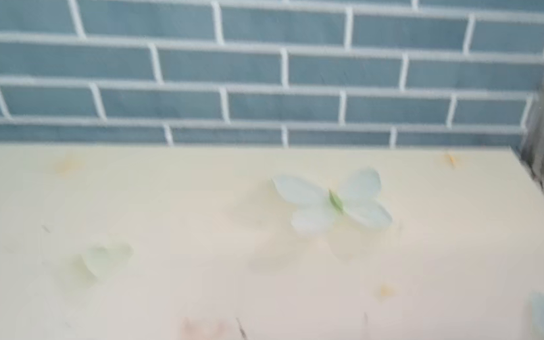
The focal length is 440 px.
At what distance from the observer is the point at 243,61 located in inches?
17.66

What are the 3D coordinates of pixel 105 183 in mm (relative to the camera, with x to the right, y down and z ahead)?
(-146, 12, 434)

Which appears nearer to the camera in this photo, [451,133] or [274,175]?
[274,175]

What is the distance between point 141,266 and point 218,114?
184 mm

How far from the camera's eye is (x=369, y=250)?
0.358 m

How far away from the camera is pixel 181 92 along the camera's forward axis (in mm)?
475

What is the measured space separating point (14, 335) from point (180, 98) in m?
0.247

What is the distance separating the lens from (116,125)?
1.650 feet

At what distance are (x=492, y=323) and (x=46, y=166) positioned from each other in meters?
0.411

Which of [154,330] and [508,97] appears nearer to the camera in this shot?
[154,330]

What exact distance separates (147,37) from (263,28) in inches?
4.38

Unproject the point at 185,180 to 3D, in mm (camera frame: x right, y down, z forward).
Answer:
(-77, 10, 436)

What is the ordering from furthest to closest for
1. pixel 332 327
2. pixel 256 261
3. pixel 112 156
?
1. pixel 112 156
2. pixel 256 261
3. pixel 332 327

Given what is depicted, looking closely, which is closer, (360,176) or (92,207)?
(92,207)

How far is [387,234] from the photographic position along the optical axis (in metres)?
0.373

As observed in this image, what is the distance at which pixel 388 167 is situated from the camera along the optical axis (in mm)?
454

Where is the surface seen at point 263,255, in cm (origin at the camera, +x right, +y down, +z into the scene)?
(-0.3, 6.4, 35.7)

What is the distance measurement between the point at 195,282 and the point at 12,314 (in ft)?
0.375

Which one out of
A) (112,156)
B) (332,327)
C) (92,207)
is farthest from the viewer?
(112,156)

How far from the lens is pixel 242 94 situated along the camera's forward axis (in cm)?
46.8

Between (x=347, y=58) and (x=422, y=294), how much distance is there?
22.5 cm

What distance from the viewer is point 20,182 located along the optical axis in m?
0.435

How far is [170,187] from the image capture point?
1.406 ft
